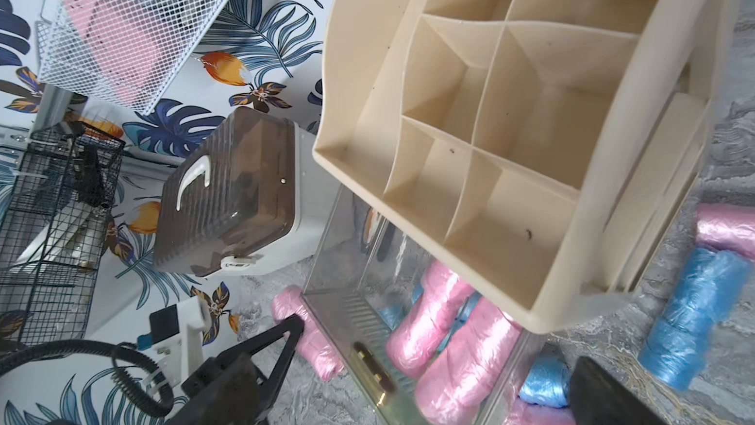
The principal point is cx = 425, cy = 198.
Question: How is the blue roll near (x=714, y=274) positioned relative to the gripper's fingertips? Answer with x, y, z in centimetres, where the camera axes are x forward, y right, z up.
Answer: [16.5, 23.7, -1.0]

